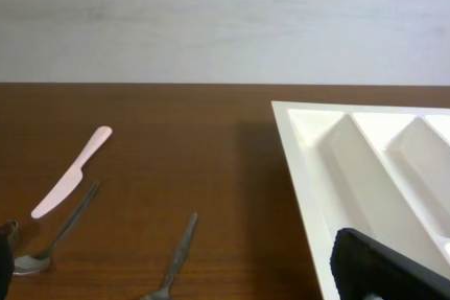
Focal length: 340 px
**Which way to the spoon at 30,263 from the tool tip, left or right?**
left

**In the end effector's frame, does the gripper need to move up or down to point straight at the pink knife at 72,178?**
down

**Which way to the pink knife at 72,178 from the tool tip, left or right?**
left

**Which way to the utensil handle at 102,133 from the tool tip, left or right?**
left

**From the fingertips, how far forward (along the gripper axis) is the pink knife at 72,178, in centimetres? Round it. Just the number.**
25

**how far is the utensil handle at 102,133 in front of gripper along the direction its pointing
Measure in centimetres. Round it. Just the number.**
34

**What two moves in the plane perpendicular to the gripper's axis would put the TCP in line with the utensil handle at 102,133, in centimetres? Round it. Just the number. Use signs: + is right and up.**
-10, -14

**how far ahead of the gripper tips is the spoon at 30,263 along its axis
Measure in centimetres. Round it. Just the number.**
13

